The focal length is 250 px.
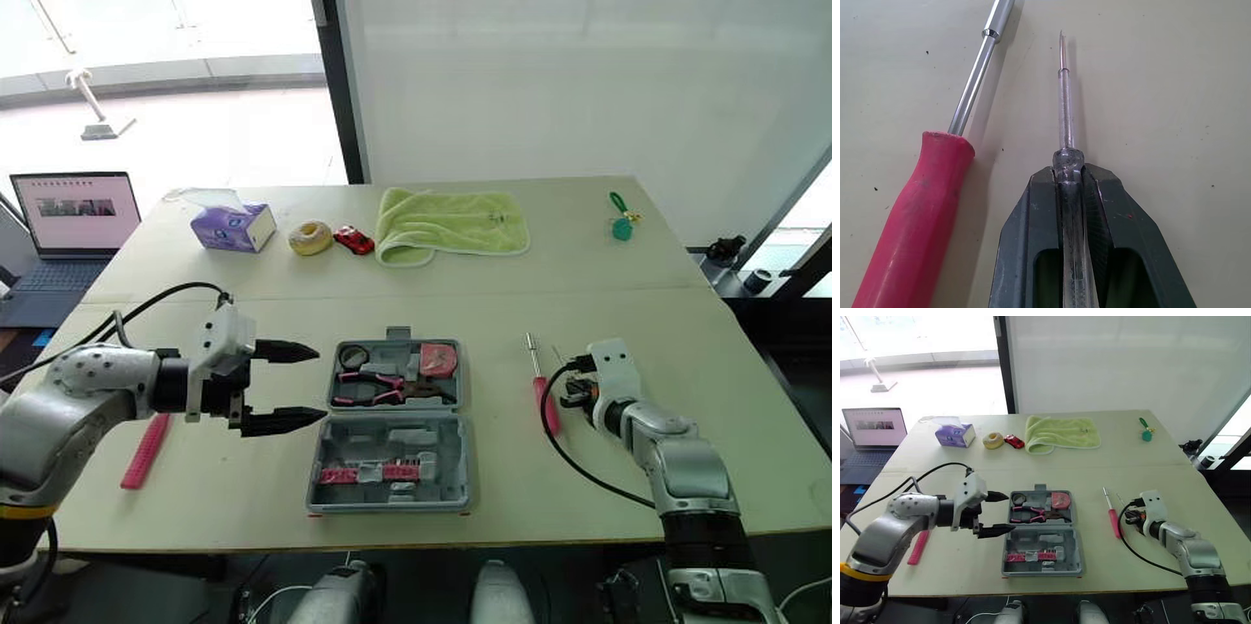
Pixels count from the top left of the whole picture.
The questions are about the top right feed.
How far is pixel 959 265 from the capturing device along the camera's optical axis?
92 millimetres

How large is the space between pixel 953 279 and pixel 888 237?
0.089 ft

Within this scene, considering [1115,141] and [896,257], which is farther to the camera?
[1115,141]

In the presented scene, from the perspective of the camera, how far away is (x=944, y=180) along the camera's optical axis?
9.2 centimetres

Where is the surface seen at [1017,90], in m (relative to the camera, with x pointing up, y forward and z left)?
(0.031, 0.120, 0.014)

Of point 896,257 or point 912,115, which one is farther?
point 912,115

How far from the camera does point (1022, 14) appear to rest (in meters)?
0.137

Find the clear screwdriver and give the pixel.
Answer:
(1067,158)

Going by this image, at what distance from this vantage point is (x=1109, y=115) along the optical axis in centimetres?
11.5

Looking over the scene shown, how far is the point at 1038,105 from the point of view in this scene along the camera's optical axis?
4.61 inches

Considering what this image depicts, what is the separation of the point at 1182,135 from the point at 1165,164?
0.056 feet

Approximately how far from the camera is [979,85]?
116mm

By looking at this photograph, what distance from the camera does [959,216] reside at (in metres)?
0.099

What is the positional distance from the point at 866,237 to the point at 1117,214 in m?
0.096

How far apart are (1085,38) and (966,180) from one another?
94 mm

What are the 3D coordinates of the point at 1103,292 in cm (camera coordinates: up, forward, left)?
(-3.6, 6.6, -1.5)

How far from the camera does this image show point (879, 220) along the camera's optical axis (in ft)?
0.328

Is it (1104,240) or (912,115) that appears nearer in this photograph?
(1104,240)
